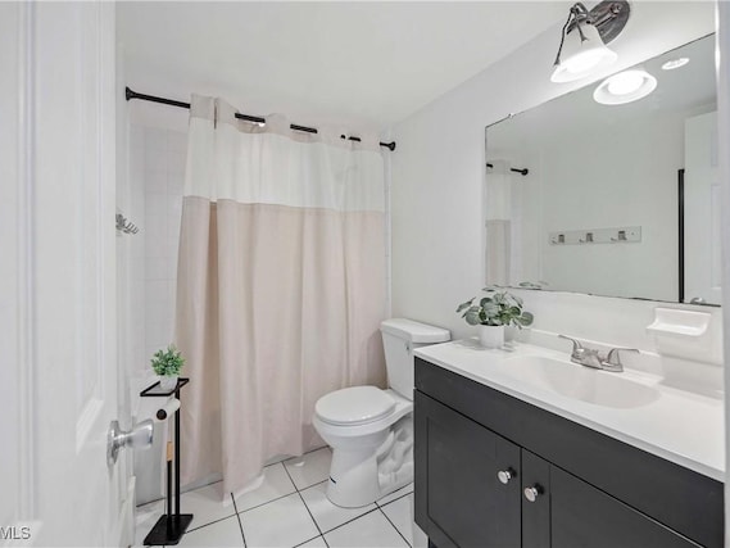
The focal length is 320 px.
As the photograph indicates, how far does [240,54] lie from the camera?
1424mm

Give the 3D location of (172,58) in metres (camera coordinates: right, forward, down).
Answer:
(-0.88, 1.43, -0.98)

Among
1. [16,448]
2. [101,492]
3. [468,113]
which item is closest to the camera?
[16,448]

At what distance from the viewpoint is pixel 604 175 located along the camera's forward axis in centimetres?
122

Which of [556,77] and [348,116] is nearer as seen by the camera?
[556,77]

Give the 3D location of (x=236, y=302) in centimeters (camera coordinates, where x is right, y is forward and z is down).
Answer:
(-71, 176, 16)

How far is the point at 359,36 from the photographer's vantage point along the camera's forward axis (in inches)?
52.8

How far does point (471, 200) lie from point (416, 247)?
49 cm

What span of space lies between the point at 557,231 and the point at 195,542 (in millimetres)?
2093

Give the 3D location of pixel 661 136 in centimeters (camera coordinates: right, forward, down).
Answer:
(95, 108, -44)

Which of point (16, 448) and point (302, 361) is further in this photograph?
point (302, 361)

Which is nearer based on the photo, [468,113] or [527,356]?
[527,356]

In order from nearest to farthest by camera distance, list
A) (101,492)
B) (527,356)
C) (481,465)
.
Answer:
(101,492)
(481,465)
(527,356)

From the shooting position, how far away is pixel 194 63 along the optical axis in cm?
147

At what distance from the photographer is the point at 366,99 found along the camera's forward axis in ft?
6.13

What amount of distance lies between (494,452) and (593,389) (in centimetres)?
43

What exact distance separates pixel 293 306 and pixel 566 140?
1592 millimetres

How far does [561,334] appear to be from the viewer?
4.48 feet

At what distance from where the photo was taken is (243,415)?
5.75 ft

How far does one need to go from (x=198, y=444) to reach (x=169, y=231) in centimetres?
122

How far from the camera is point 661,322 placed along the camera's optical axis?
1081 millimetres

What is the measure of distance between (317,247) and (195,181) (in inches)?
30.4

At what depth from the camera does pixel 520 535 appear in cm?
99
